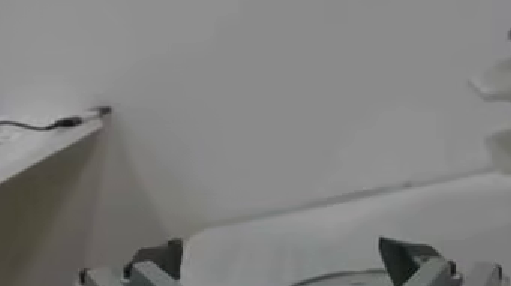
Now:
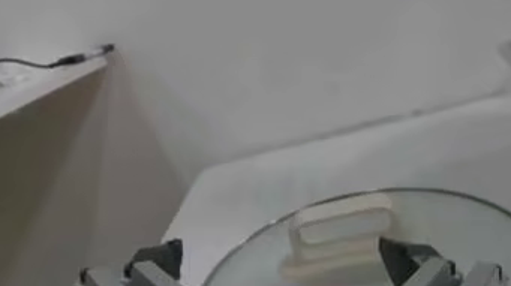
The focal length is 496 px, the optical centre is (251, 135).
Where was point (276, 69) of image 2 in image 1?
[270, 137]
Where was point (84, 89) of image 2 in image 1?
[79, 151]
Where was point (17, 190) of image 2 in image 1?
[5, 246]
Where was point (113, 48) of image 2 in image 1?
[109, 110]
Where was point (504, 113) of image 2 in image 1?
[492, 190]
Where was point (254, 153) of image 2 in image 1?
[245, 218]
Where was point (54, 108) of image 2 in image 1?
[49, 166]
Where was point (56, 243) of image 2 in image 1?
out of view
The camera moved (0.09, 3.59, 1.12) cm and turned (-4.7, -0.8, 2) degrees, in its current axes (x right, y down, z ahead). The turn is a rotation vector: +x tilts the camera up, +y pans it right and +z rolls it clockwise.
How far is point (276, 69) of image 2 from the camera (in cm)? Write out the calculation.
Match in image 1: (270, 137)
Lens distortion: small
Corrected for the turn = (270, 137) rotated by (4.7, 0.8, -2) degrees = (276, 95)
Disparity in y = 95 - 69 = 26 px
Pixels from centre = 95 - 135 = -40 px
Depth = (focal length * move down - pixels from centre * move ahead) / disparity = (496 * 3.59 - (-40) * 1.12) / 26 = (1780.64 - (-44.8)) / 26 = 1825.44 / 26 = 70.2 cm
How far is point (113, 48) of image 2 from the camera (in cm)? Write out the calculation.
Match in image 1: (109, 110)
Lens distortion: small
Corrected for the turn = (109, 110) rotated by (4.7, 0.8, -2) degrees = (114, 74)
Disparity in y = 74 - 48 = 26 px
Pixels from centre = 74 - 135 = -61 px
Depth = (focal length * move down - pixels from centre * move ahead) / disparity = (496 * 3.59 - (-61) * 1.12) / 26 = (1780.64 - (-68.32)) / 26 = 1848.96 / 26 = 71.1 cm
